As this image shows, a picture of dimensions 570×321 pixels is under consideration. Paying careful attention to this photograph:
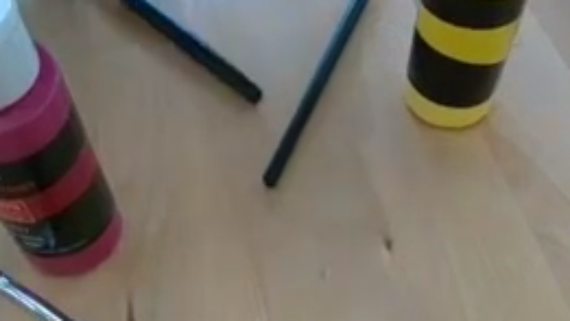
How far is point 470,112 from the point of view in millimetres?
256

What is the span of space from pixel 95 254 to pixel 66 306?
0.062 ft

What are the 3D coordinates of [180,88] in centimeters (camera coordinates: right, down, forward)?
(-4.0, -2.7, 27.8)

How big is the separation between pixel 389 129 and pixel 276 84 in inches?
1.89

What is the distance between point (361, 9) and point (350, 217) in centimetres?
9.8

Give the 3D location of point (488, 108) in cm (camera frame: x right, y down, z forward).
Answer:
(7.5, -1.9, 26.1)

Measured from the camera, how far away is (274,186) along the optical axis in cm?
25.0

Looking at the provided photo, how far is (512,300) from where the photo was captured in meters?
0.222

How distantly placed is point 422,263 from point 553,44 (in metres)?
0.119

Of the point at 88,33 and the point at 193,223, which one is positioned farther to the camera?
the point at 88,33

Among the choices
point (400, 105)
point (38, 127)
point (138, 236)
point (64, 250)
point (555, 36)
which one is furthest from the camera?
point (555, 36)

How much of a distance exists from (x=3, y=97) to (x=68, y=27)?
13.7 centimetres

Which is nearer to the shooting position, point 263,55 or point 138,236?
point 138,236

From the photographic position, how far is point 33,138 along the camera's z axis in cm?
18.0

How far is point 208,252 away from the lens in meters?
0.235

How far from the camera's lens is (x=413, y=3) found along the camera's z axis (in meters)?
0.305

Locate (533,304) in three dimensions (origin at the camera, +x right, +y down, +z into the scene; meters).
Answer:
(0.081, 0.047, 0.222)

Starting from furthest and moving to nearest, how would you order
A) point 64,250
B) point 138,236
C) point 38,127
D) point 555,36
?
1. point 555,36
2. point 138,236
3. point 64,250
4. point 38,127

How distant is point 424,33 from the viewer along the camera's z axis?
0.239 m

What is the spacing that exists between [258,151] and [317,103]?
3.1 cm

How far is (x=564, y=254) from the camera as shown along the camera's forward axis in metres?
0.232

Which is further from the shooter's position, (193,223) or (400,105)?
(400,105)

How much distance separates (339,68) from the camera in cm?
28.3
